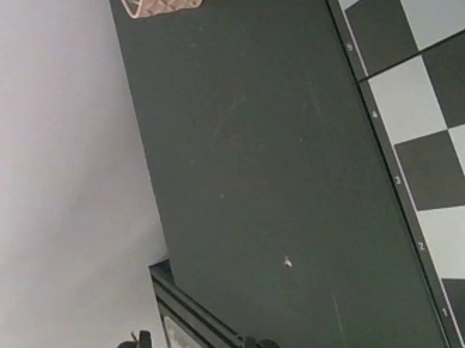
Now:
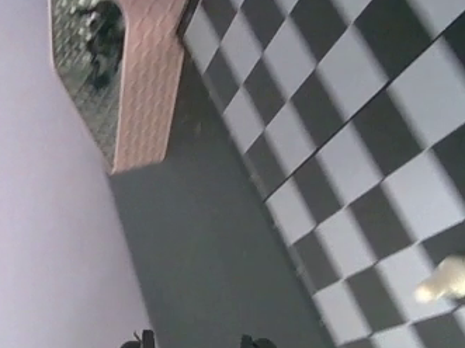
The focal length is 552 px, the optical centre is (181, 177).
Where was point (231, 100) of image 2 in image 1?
out of view
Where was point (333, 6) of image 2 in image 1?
out of view
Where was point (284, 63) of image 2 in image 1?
out of view
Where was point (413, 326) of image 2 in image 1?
out of view
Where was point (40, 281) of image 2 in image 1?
[31, 134]
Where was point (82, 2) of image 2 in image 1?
out of view
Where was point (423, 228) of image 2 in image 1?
out of view
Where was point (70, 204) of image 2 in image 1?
[68, 46]
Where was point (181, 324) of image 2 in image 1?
[195, 199]
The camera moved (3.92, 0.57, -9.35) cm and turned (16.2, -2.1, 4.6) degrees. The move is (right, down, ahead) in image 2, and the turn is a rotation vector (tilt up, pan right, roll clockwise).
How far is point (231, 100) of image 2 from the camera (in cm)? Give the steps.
Same point in image 1: out of view, so can't triangulate
Depth by eye ≈ 35.0 cm
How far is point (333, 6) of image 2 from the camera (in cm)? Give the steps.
Same point in image 1: out of view, so can't triangulate
Depth by eye ≈ 25.0 cm
